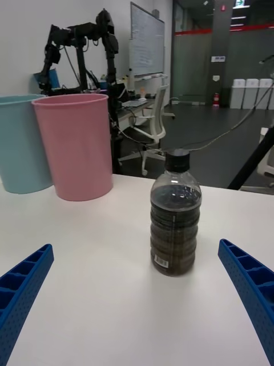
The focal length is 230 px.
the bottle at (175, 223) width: 6.6 cm
